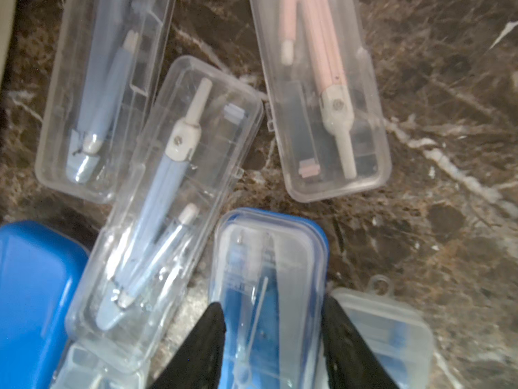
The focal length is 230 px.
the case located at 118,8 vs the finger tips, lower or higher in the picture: Higher.
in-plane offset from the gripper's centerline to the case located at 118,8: 7.6 cm left / 10.7 cm up.
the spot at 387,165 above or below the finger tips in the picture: Above.
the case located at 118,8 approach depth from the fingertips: 7.2 cm.
